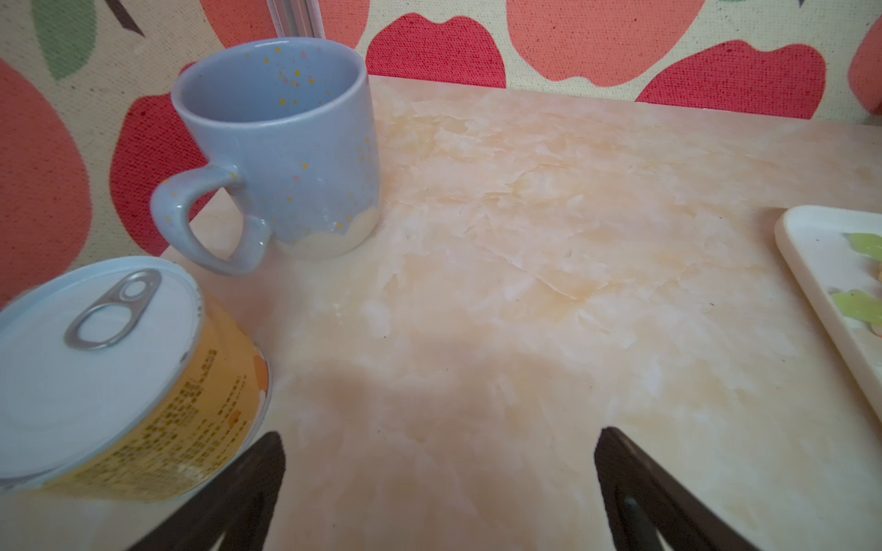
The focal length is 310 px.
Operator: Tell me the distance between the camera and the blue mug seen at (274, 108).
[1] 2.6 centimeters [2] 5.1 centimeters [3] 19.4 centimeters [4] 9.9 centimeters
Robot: 3
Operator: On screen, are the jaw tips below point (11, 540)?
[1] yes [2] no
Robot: 2
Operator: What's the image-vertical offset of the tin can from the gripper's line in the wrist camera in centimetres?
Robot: up 1.4 centimeters
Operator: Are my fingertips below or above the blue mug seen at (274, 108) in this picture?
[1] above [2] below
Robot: 2
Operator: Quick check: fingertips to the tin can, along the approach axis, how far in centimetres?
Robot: 1.3 centimeters
